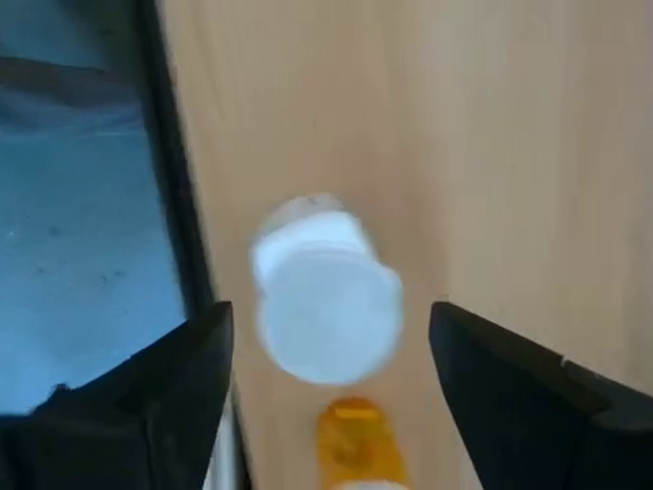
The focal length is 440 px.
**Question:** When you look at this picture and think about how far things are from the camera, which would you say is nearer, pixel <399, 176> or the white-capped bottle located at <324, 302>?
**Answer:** The white-capped bottle located at <324, 302>

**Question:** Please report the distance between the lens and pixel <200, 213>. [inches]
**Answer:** Approx. 7.8 in

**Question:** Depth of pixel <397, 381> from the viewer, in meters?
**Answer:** Approx. 0.228 m

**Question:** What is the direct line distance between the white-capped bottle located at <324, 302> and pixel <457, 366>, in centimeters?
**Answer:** Approx. 4.0 cm

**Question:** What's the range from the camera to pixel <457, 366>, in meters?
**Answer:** Approx. 0.094 m

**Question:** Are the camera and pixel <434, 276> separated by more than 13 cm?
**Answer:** Yes

